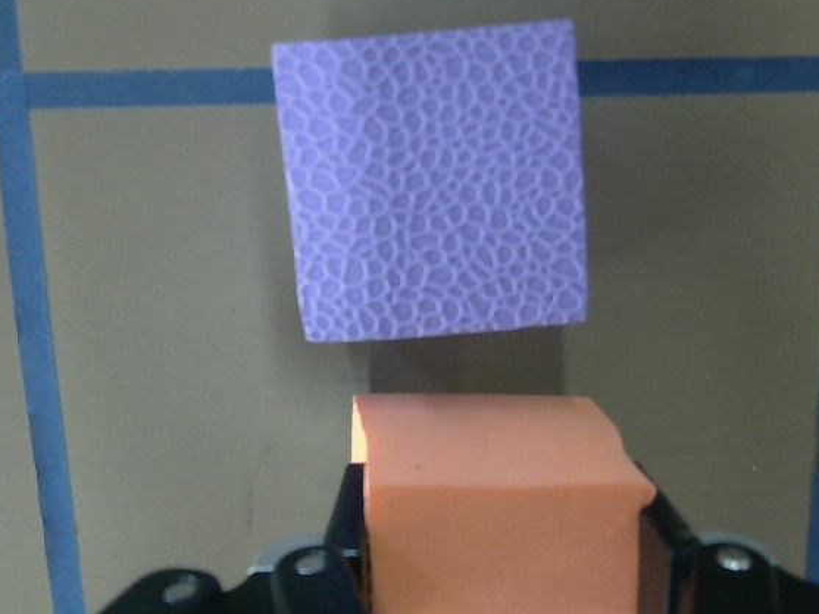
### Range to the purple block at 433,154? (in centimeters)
The camera is 13.3cm from the purple block at 433,154.

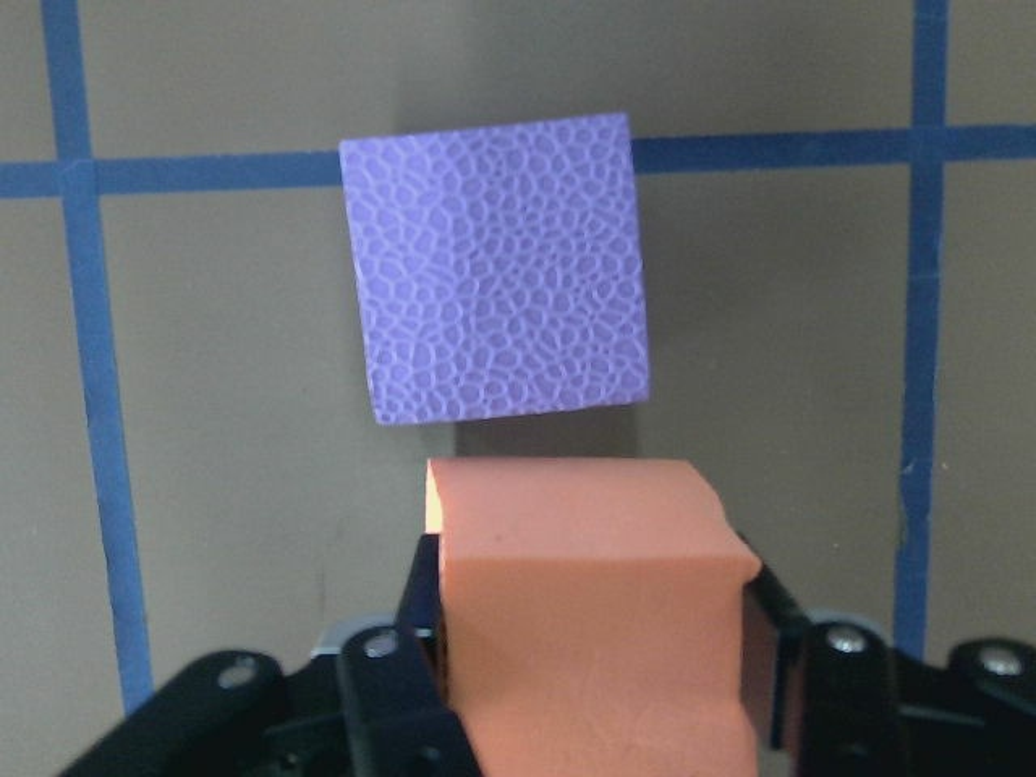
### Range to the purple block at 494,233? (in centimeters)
The camera is 15.2cm from the purple block at 494,233.

